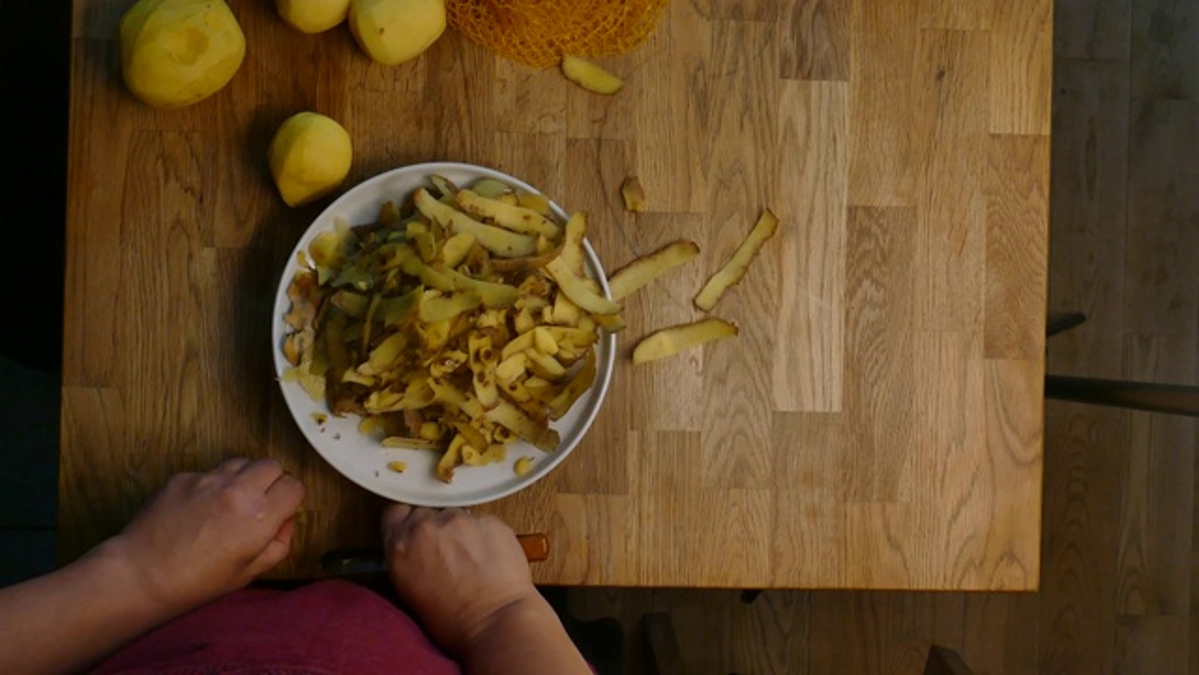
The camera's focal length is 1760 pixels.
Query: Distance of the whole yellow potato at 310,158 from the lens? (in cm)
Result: 125.3 cm.
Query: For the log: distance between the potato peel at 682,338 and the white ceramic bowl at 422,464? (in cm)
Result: 21.4 cm.
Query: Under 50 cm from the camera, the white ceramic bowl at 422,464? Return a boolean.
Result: False
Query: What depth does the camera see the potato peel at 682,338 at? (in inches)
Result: 51.6 in.
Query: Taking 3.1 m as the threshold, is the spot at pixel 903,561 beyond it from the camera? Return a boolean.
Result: False
